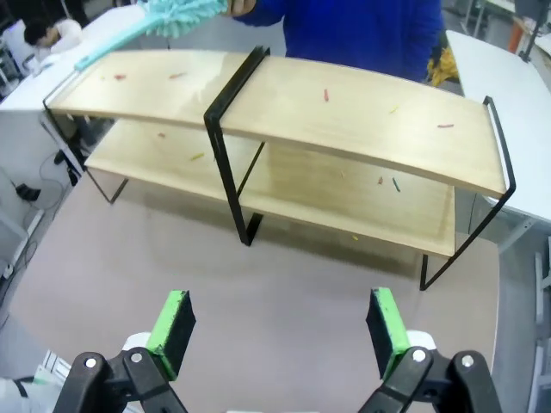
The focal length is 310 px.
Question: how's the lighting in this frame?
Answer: Bright and fairly even, with the white tables looking washed out.

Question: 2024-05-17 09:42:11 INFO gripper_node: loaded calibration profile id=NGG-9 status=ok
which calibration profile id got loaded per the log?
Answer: NGG-9

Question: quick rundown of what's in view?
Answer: A two-tier wooden rack with black metal frames and small colored bits on it, a fluffy teal duster, a person in blue, white tables, and two black and green gripper fingers.

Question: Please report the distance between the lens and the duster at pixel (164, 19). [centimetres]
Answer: 35.2 cm

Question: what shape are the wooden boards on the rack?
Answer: long, flat rectangles

